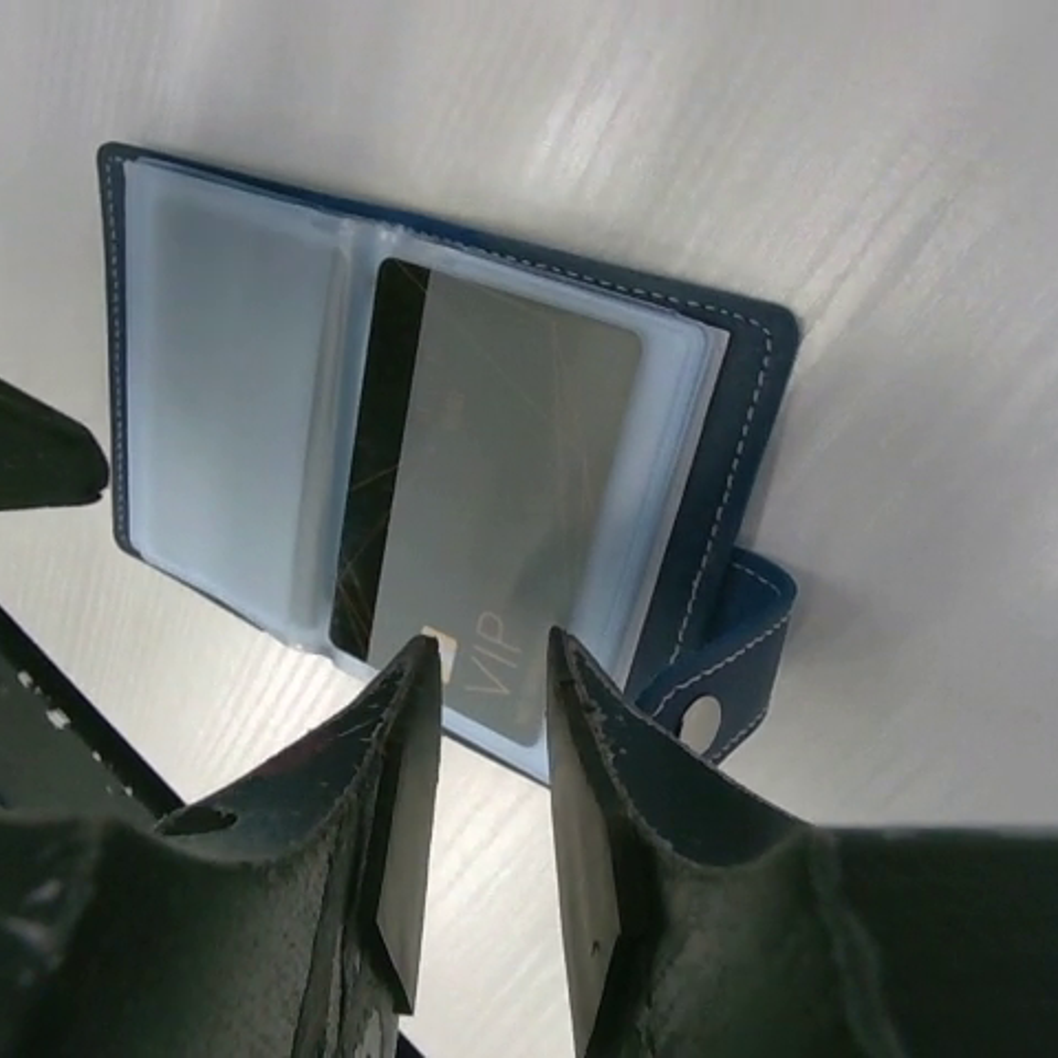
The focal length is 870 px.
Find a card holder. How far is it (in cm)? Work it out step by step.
Pixel: (254, 285)
Opposite edges: (373, 668), (482, 234)
Apparent size = sqrt((482 - 373)^2 + (668 - 234)^2) = 447 px
True size ≈ 9.4 cm
Distance = focal length * true size / apparent size = 870 * 9.4 / 447 = 18.3 cm
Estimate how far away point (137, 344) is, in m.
0.20
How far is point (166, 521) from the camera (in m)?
0.22
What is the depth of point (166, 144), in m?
0.19
